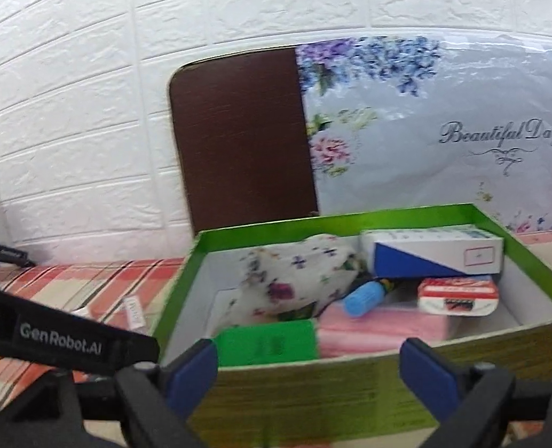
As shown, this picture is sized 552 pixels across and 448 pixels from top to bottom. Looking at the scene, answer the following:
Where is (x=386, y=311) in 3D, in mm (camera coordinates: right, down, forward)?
(79, 63, 273)

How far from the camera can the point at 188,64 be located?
45.7 centimetres

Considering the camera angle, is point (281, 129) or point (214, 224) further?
point (214, 224)

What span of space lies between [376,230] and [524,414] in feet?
1.000

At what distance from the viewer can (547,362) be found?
0.614ft

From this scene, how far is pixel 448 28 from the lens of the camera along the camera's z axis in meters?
0.412

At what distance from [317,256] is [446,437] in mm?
255

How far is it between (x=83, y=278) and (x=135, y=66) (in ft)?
0.949

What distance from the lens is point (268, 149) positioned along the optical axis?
0.470 metres

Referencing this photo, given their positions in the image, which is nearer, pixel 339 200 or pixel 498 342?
pixel 498 342

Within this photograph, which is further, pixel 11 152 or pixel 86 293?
pixel 11 152

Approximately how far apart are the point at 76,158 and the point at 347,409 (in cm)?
50.7

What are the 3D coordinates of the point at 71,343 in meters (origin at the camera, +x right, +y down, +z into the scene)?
(-0.068, 0.037, 0.115)

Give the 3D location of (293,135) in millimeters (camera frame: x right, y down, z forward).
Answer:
(19, -104, 459)

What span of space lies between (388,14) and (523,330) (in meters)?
0.393

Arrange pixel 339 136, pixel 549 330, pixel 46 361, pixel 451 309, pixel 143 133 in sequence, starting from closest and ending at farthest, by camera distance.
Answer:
pixel 46 361 < pixel 549 330 < pixel 451 309 < pixel 339 136 < pixel 143 133

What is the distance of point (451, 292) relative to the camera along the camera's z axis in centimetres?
26.2

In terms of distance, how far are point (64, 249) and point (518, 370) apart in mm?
623

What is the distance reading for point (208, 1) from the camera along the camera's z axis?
43.8cm

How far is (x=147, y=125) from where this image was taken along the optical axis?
49.9 centimetres

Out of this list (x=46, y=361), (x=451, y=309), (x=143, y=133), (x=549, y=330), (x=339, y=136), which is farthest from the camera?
(x=143, y=133)

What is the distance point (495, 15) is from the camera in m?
0.396

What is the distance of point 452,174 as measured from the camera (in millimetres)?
446
